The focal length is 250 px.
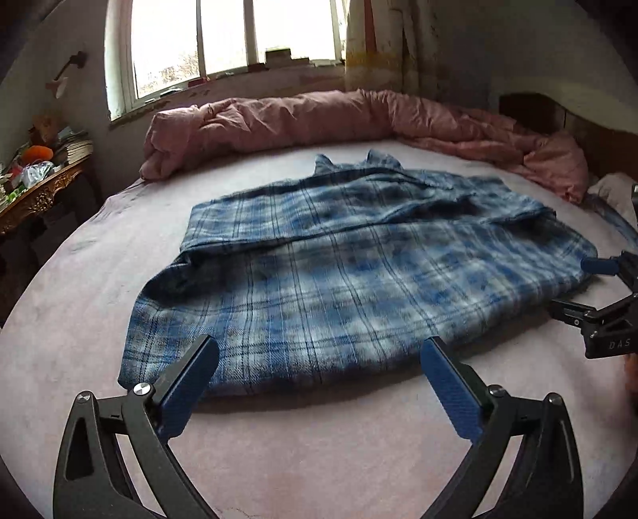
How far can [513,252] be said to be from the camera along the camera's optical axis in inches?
9.29

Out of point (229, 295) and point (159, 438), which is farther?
point (229, 295)

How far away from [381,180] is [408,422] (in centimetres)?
35.1

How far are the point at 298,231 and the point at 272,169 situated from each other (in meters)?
0.34

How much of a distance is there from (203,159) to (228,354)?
0.77 m

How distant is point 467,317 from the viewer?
5.99 inches

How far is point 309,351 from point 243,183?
43.5 centimetres

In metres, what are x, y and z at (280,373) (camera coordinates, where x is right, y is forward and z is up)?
(-0.022, 0.141, -0.066)

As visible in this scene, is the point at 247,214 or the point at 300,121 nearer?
the point at 247,214

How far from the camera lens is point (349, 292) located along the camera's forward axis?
0.20 m

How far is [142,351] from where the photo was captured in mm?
147

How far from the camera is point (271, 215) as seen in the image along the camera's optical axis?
0.34m

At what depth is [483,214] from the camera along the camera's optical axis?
1.075ft

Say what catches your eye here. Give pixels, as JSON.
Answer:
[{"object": "bed", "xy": [72, 319]}]

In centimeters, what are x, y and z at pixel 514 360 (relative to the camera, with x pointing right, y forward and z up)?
(15.2, 13.2, -7.2)

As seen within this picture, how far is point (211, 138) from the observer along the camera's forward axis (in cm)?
66.4

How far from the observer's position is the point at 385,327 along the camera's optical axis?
0.17 m

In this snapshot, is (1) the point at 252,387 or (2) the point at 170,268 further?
(2) the point at 170,268
